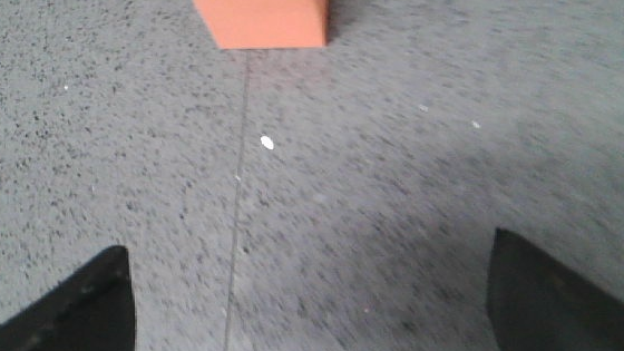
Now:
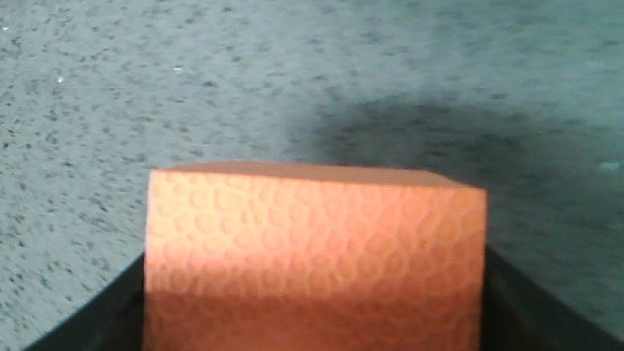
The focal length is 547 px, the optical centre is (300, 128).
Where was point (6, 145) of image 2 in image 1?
out of view
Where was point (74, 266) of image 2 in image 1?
out of view
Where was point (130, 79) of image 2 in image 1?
out of view
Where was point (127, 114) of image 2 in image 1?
out of view
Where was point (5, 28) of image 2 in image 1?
out of view
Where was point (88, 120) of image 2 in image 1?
out of view
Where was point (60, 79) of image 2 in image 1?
out of view
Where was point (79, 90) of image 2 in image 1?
out of view
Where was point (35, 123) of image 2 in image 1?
out of view
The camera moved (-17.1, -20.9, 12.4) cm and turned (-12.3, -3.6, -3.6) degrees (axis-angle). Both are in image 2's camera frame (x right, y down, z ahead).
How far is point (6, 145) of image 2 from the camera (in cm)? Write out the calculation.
In image 1: out of view, so can't triangulate
Depth by eye ≈ 23.1 cm
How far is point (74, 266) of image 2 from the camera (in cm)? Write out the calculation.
In image 1: out of view, so can't triangulate
Depth by eye ≈ 21.9 cm
